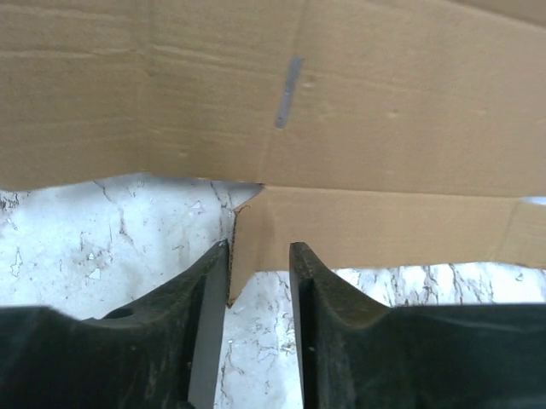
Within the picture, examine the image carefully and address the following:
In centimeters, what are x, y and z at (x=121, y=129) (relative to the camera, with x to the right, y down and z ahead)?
(-6.1, -3.0, 13.3)

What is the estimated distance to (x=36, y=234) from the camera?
0.479 feet

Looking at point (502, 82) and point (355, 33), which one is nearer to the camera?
point (355, 33)

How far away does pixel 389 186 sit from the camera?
0.598ft

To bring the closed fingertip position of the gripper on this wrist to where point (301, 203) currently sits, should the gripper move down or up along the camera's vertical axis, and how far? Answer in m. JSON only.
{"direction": "up", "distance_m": 0.020}

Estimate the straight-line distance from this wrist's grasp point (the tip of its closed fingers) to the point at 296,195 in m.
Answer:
0.04

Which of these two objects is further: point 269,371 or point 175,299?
point 269,371

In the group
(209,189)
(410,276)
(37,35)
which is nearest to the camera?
(37,35)

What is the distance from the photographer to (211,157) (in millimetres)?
154

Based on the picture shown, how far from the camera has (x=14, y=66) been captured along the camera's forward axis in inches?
4.23

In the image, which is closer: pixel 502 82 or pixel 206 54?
pixel 206 54

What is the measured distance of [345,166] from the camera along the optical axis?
0.557ft

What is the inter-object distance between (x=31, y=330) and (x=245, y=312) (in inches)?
5.99

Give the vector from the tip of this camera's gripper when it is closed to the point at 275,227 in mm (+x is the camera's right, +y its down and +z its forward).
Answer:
(7, -7, 27)

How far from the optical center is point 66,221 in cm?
15.0

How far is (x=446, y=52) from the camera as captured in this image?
14.3 cm

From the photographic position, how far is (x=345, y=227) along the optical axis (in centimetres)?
18.6

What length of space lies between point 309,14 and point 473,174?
0.14m

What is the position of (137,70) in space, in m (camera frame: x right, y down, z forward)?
(-0.050, -0.049, 0.121)

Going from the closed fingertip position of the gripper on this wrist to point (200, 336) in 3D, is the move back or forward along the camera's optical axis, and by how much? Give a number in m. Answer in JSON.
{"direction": "back", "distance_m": 0.073}

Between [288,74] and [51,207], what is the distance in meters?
0.12

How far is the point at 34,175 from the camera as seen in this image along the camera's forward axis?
130 mm

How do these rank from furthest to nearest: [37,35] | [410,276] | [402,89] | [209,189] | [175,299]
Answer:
[410,276] > [209,189] > [402,89] > [37,35] > [175,299]

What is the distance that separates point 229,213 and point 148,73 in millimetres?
78

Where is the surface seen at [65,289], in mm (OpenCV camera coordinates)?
(-94, 37, 150)

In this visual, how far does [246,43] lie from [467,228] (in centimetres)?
18.0
